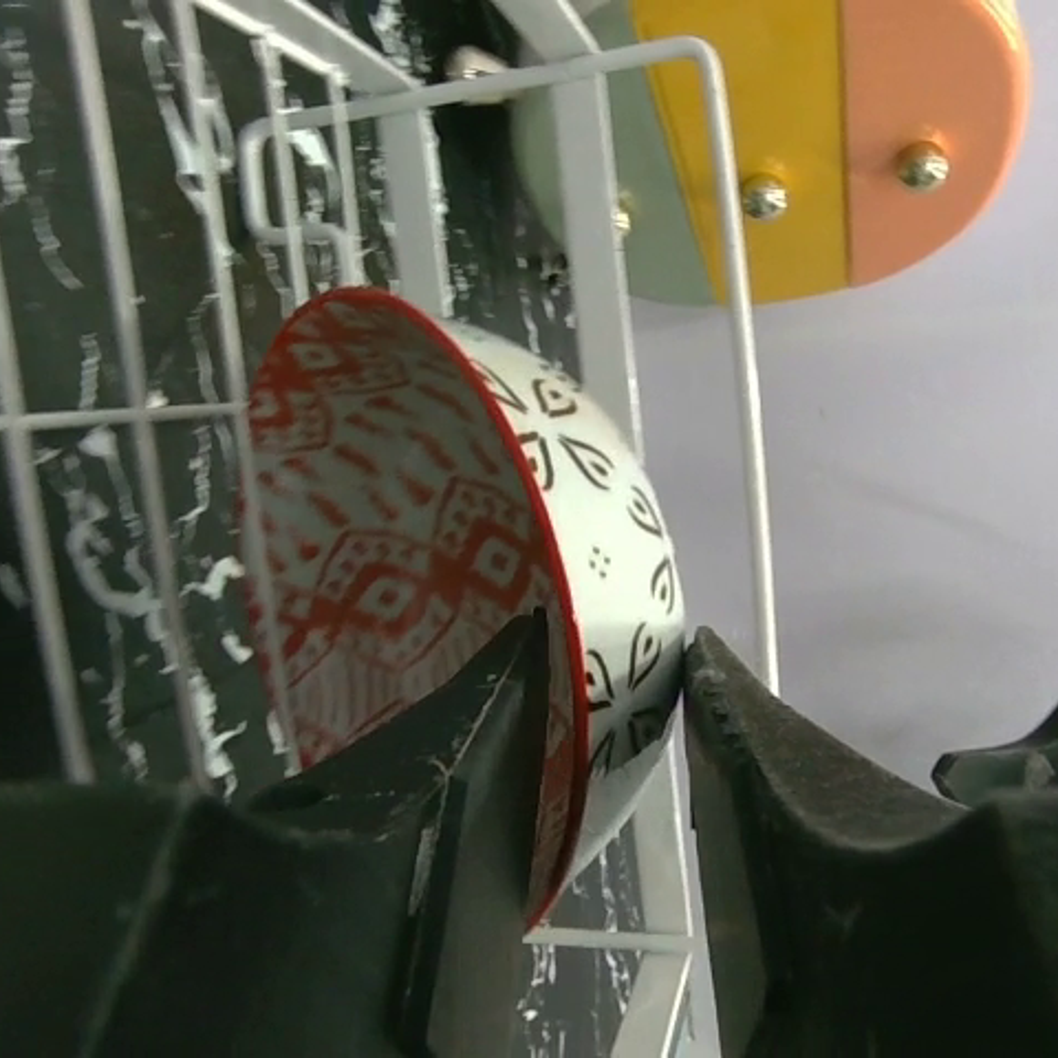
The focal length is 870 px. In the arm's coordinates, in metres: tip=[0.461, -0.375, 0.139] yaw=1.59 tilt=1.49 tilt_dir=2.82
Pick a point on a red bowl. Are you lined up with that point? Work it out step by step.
Red bowl: at (408, 534)
Where the gripper would land if it went straight down: (40, 671)
Error right in the picture: about 0.015 m
Error up in the picture: about 0.029 m
Picture right, in the arm's axes = (cos(yaw), sin(yaw)) = (cos(1.59), sin(1.59)) = (-0.019, 1.000)
Picture up, in the arm's axes = (-sin(yaw), cos(yaw)) = (-1.000, -0.019)
Move = error right * picture right + error up * picture up = 0.015 * (-0.019, 1.000) + 0.029 * (-1.000, -0.019) = (-0.029, 0.014) m
New position = tip + move = (0.461, -0.375) + (-0.029, 0.014) = (0.432, -0.361) m
Length of the move = sqrt((-0.029)^2 + 0.014^2) = 0.032 m
Lined up (within 0.02 m)? 0.032 >= 0.02, so no
